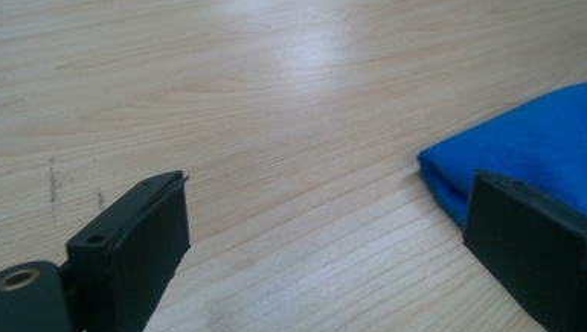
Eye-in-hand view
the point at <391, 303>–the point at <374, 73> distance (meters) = 0.162
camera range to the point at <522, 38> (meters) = 0.291
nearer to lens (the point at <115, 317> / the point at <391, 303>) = point at <115, 317>
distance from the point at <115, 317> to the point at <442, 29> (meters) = 0.316
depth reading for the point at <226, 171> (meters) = 0.181
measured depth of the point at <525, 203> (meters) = 0.075
